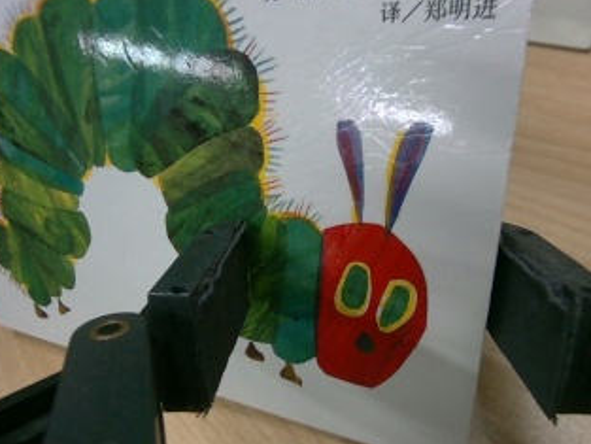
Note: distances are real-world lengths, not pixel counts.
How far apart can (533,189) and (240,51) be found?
0.11m

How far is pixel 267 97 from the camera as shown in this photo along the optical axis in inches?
3.12

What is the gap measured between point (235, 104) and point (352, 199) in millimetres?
30

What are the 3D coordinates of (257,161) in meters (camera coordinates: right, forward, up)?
(-0.007, 0.084, 0.012)

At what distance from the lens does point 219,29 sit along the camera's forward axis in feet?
0.26

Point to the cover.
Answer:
(238,136)

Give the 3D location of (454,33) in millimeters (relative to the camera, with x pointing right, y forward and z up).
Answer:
(25, 63, 30)

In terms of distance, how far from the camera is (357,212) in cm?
7.8

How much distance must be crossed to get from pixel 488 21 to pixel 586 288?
1.73 inches

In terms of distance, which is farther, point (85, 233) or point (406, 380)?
point (85, 233)

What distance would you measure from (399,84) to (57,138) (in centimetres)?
8.6

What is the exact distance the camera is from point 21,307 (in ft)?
0.48

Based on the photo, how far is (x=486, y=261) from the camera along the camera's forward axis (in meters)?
0.07

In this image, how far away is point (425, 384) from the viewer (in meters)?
0.08

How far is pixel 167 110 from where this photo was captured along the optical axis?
0.09 meters

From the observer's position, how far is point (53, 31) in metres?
0.10

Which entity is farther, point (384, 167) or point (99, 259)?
point (99, 259)

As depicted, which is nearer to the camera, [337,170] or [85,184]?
[337,170]
